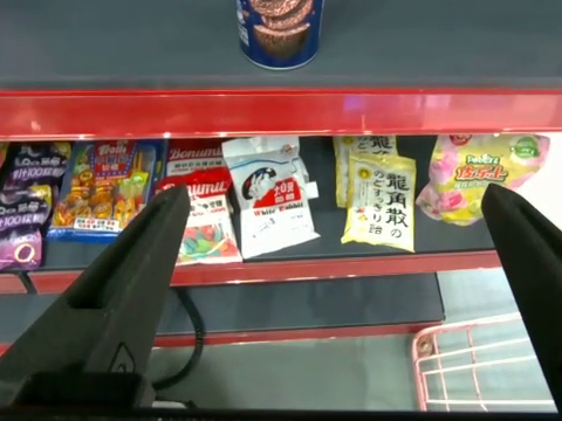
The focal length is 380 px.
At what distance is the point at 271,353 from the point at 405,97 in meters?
0.911

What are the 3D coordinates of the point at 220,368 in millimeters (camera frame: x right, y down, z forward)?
(-162, 435, 1064)

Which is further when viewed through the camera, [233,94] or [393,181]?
[393,181]

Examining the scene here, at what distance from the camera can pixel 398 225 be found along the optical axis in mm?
695

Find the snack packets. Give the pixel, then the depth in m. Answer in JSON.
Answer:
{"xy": [269, 211], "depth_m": 0.695}

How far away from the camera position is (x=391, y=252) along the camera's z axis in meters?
0.687

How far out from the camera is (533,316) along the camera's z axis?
0.311ft

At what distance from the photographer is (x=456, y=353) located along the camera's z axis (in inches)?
39.86

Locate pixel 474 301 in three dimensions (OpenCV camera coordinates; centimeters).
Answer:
(56.2, 26.4, 108.1)

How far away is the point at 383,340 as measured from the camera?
1069mm

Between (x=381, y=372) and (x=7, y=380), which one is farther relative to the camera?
(x=381, y=372)

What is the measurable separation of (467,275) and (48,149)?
111.1 cm

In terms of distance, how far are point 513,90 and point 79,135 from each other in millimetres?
370

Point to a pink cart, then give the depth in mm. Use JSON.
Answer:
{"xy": [474, 361], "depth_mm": 1009}

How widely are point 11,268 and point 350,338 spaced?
80.8 cm

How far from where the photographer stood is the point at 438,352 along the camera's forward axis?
1011 mm

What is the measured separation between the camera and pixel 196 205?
27.31 inches

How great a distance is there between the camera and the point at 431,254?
694 millimetres

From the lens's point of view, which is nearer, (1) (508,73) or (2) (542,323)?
(2) (542,323)
